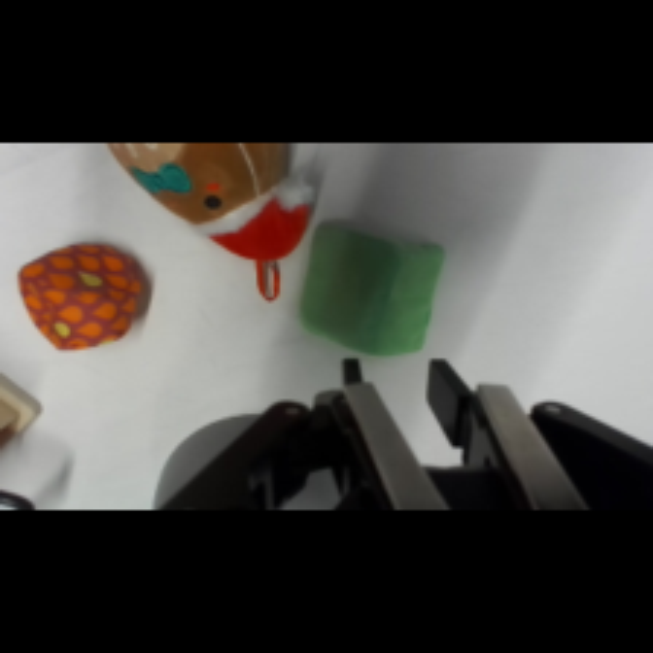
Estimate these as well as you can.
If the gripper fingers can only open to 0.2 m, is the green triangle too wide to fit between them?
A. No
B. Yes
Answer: A. No
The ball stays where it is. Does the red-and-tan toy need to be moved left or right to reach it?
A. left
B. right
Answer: A. left
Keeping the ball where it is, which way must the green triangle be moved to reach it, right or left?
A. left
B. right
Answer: A. left
